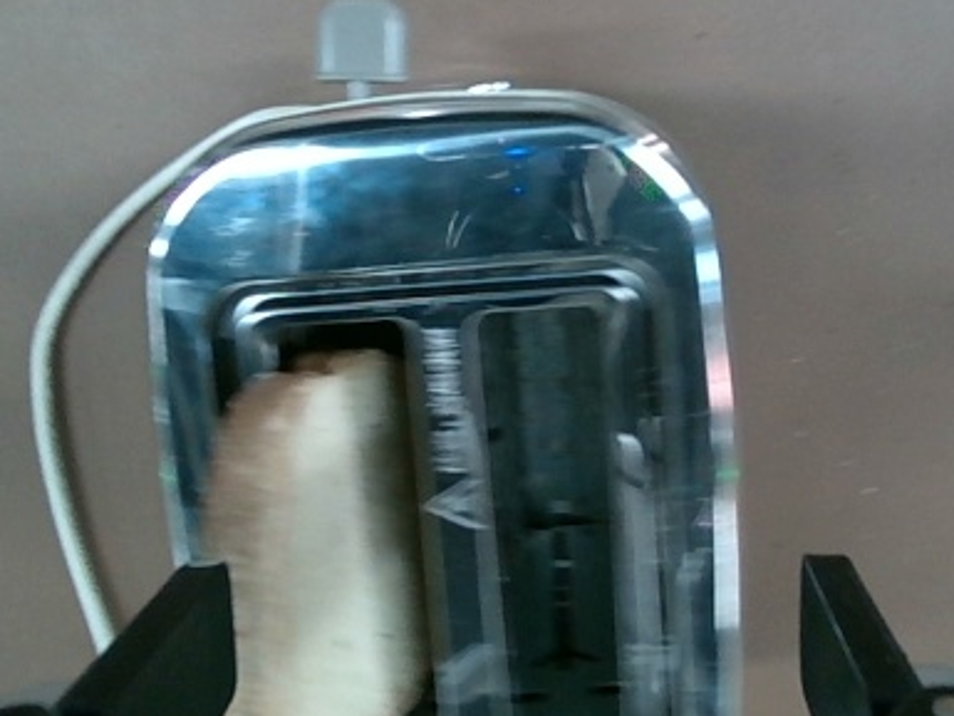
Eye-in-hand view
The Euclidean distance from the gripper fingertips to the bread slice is 0.087 metres.
